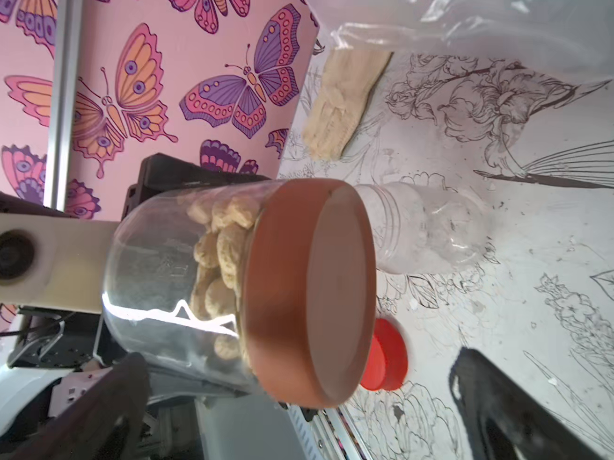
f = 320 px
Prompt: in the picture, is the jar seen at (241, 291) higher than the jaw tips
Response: yes

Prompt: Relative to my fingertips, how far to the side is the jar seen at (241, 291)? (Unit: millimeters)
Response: 19 mm to the left

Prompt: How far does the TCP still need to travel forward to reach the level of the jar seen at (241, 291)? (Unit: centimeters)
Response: approximately 1.3 cm

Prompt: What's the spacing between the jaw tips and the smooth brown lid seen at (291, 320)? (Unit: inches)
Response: approximately 0.6 in

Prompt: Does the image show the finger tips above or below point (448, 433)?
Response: above

